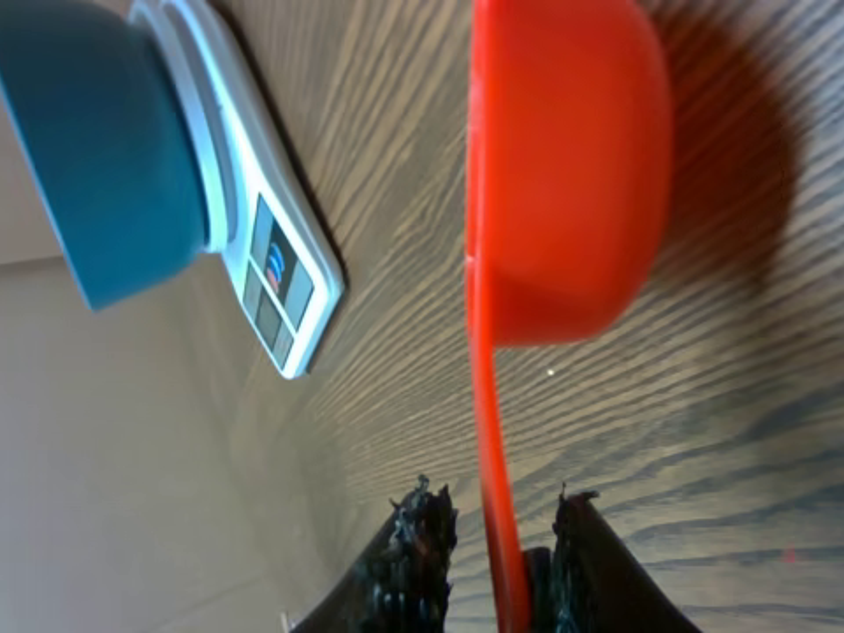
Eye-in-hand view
Operator: Which is closer to the gripper's jaws: the orange-red scoop at (570,132), or the white scale at (269,243)? Answer in a sentence.
Robot: If you compare the orange-red scoop at (570,132) and the white scale at (269,243), the one nearest the gripper jaws is the orange-red scoop.
